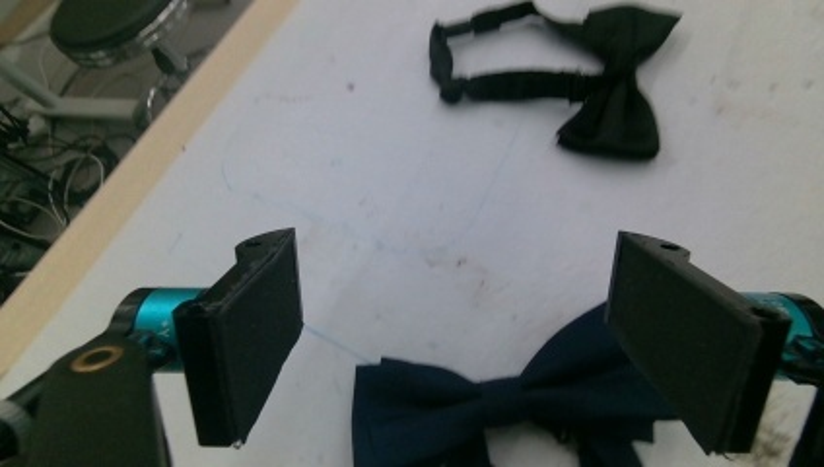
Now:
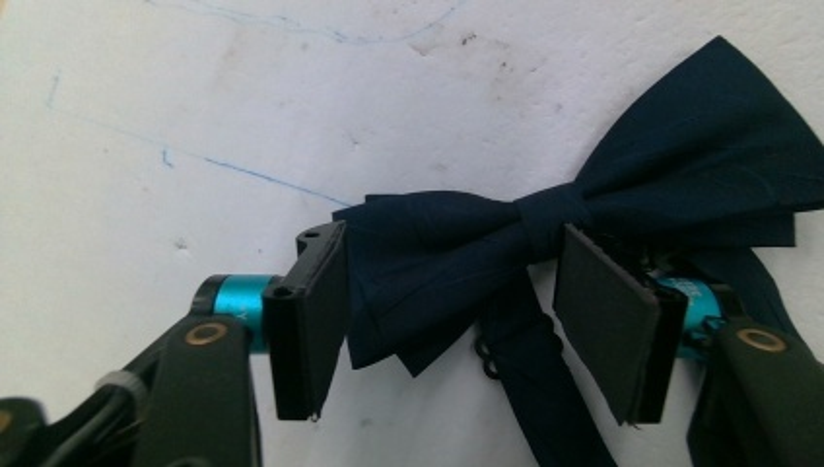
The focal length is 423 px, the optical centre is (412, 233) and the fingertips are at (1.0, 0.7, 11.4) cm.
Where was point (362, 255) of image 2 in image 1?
[374, 402]
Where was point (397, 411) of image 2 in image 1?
out of view
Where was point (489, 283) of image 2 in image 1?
[454, 436]
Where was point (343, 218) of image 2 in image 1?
[362, 372]
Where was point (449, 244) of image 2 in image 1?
[431, 403]
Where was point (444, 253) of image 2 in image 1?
[426, 409]
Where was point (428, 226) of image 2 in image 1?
[420, 389]
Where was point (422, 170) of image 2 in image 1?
[421, 345]
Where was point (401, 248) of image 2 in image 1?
[398, 400]
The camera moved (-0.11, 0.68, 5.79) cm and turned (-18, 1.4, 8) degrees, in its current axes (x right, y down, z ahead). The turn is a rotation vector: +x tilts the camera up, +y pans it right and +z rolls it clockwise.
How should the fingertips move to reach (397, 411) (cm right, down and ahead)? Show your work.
In image 1: out of view, so can't triangulate
Estimated depth ≈ 12.8 cm
Right of the camera = (x - centre x) * depth / focal length = (397 - 412) * 12.8 / 423 = -0.5 cm
Down from the camera = (y - centre y) * depth / focal length = (411 - 233) * 12.8 / 423 = 5.4 cm
Offset = (right, down, depth) - fingertips = (-0.5, 5.4, 12.8) - (1.0, 0.7, 11.4) = (-1.5, 4.7, 1.4) cm
Would the fingertips close on that exact spot? no
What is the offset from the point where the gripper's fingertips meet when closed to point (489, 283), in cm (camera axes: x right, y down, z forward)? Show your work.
In image 1: (454, 436)
Lens distortion: small
With the camera's turn undone = (454, 436) rotated by (18, -1.4, -8) degrees = (457, 284)
Parallax in x = 457 - 489 = -32 px
Pixels from centre = 457 - 412 = 45 px
Depth = (focal length * move right - pixels from centre * move ahead) / parallax = (423 * (-0.11) - 45 * 5.79) / (-32) = (-46.53 - 260.55) / (-32) = -307.08 / (-32) = 9.6 cm
Right of the camera = (x - centre x) * depth / focal length = (489 - 412) * 9.6 / 423 = 1.7 cm
Down from the camera = (y - centre y) * depth / focal length = (283 - 233) * 9.6 / 423 = 1.1 cm
Offset = (right, down, depth) - fingertips = (1.7, 1.1, 9.6) - (1.0, 0.7, 11.4) = (0.7, 0.4, -1.8) cm
Would the fingertips close on that exact spot? yes
